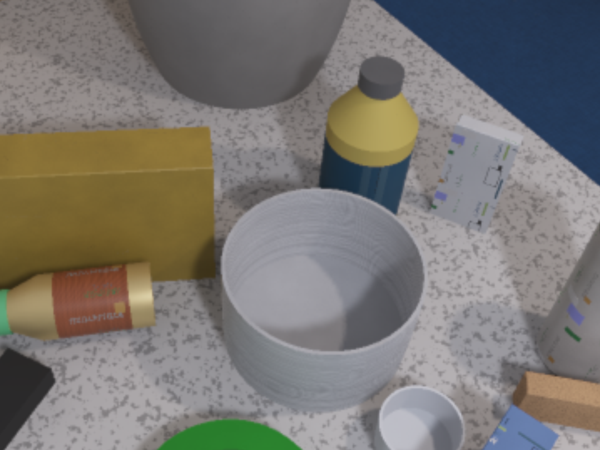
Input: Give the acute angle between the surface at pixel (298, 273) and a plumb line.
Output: 90 deg
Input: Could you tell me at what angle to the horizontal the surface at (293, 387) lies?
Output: 89 deg
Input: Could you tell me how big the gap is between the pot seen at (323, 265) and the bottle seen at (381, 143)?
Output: 1.8 cm
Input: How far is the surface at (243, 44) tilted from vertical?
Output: 7 deg
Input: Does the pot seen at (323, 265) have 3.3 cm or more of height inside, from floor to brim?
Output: Yes
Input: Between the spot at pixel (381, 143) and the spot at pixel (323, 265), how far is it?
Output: 10.9 cm
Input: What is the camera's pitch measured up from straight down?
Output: 40 deg
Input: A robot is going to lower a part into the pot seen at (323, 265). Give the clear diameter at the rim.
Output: 12.6 cm
